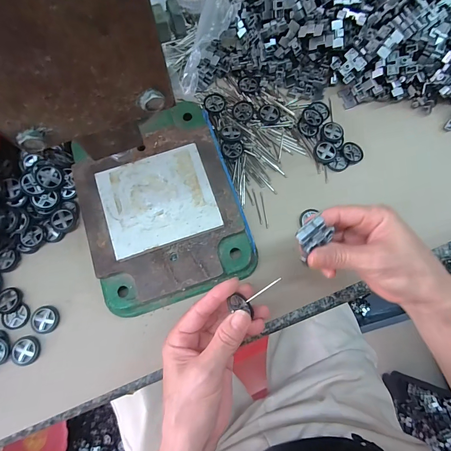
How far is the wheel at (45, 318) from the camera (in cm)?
30.0
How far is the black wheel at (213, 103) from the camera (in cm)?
36.0
